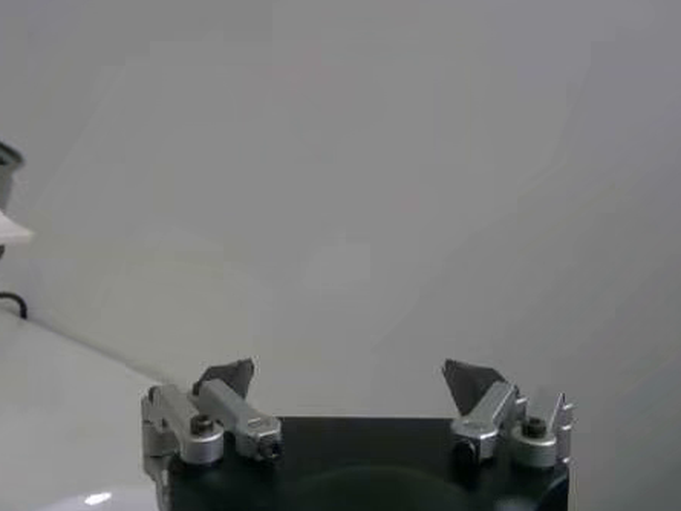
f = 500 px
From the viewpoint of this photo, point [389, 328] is 21.8 in away.
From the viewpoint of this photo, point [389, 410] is 22.0 in away.
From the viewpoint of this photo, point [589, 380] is 20.7 in away.
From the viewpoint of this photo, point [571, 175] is 20.1 in away.
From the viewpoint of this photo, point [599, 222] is 20.1 in away.
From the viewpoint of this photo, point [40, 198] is 23.5 in away.
